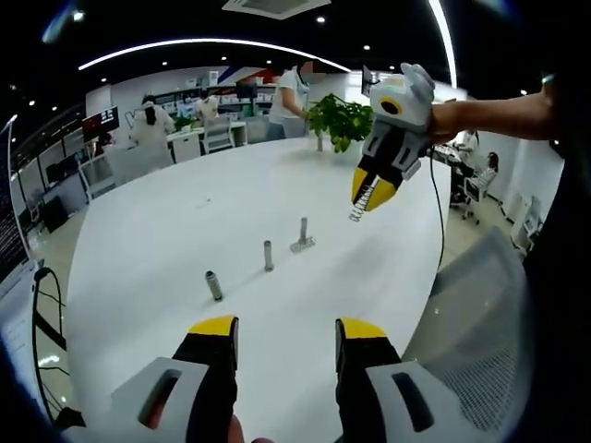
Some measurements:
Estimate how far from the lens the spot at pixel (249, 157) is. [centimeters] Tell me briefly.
Maybe 93.8 centimeters.
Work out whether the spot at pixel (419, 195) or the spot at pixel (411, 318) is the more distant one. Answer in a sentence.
That's the spot at pixel (419, 195).
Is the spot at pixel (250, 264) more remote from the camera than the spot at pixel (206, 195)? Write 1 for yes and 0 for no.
0
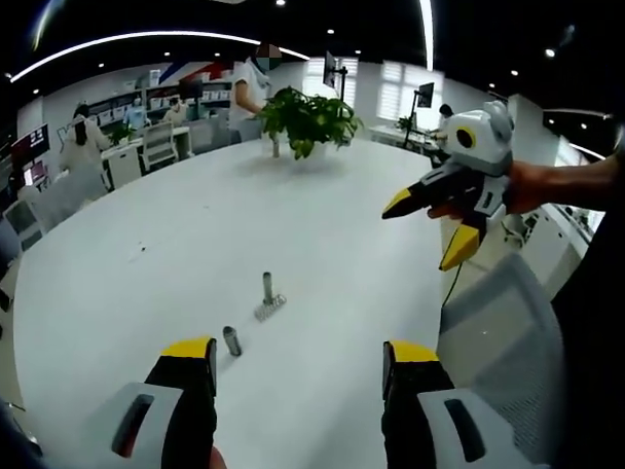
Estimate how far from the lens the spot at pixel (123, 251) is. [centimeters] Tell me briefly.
Maybe 36.0 centimeters.
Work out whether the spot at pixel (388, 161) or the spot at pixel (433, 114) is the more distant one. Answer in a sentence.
That's the spot at pixel (433, 114).
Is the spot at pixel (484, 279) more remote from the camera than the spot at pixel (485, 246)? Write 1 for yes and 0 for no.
0
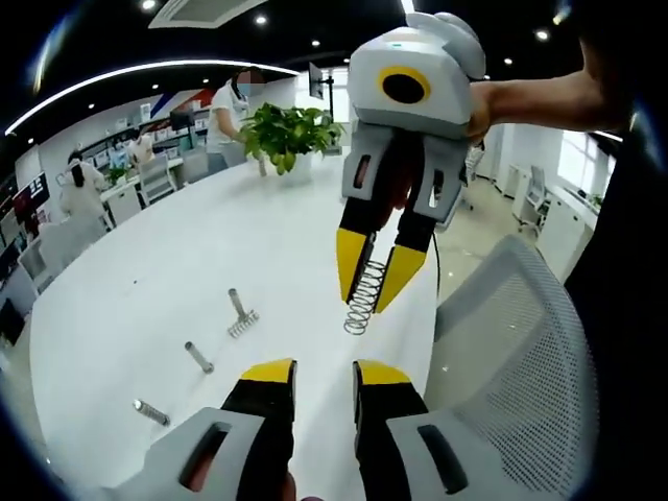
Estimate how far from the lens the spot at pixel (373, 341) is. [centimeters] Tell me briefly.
Maybe 27.3 centimeters.
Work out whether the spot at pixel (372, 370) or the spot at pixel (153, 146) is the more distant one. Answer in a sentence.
That's the spot at pixel (153, 146).
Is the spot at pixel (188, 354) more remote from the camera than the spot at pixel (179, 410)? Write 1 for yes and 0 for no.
1
